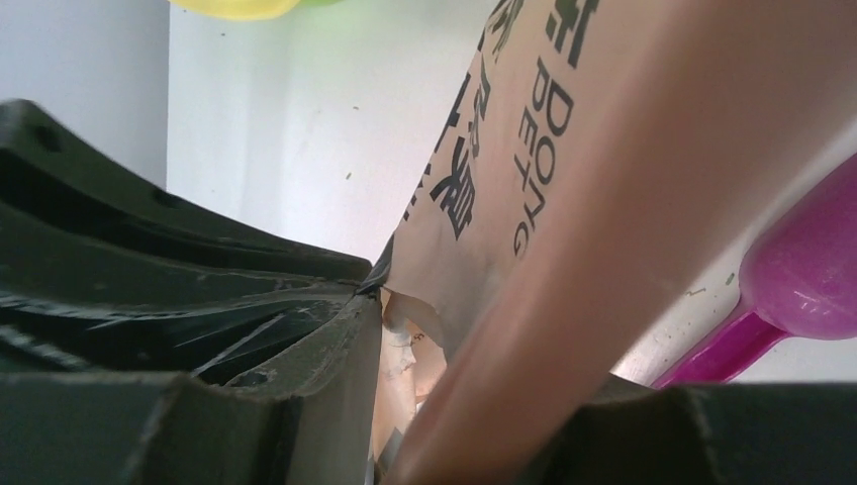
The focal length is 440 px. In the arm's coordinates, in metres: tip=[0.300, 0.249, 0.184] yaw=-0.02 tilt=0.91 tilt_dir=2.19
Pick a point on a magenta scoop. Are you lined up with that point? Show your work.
Magenta scoop: at (798, 265)
Spot straight below the gripper: (427, 292)
Gap right in the picture: about 0.106 m
Gap up in the picture: about -0.003 m
Picture right, in the arm's axes = (cos(yaw), sin(yaw)) = (cos(-0.02), sin(-0.02)) = (1.000, -0.020)
Picture up, in the arm's axes = (-sin(yaw), cos(yaw)) = (0.020, 1.000)
Move = gap right * picture right + gap up * picture up = 0.106 * (1.000, -0.020) + (-0.003) * (0.020, 1.000) = (0.106, -0.005) m
Target = tip + move = (0.300, 0.249) + (0.106, -0.005) = (0.406, 0.244) m
Distance to move = sqrt(0.106^2 + (-0.005)^2) = 0.106 m
Lined up (within 0.02 m)? 0.106 >= 0.02, so no
